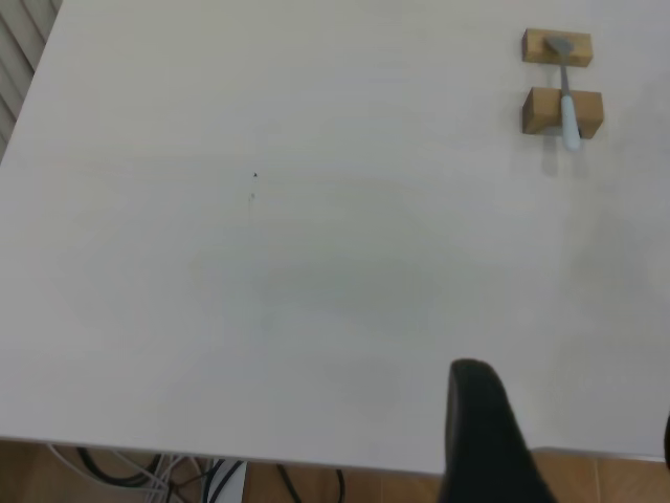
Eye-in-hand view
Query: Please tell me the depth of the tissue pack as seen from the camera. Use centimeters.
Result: not in the image
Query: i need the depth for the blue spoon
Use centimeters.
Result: 56.3 centimetres
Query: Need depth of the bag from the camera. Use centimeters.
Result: not found
